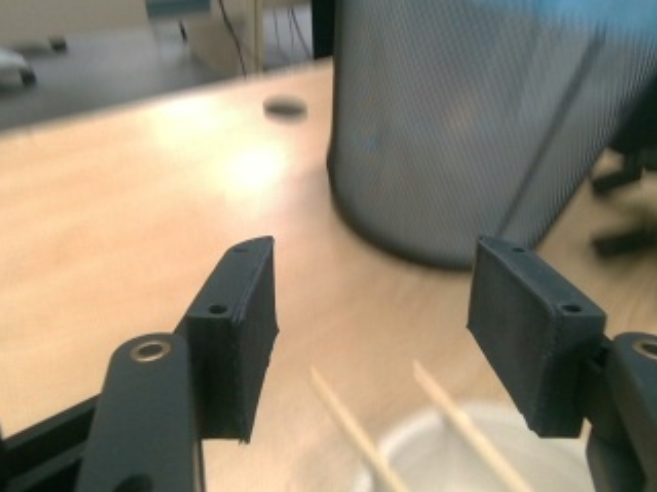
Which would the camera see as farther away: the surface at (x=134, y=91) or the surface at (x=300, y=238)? the surface at (x=134, y=91)
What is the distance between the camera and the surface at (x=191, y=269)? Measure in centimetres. ~31.1 centimetres
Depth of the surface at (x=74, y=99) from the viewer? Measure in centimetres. ~163.5 centimetres
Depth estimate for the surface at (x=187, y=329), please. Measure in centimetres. ~7.2 centimetres
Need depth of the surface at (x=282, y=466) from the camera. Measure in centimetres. ~22.1 centimetres
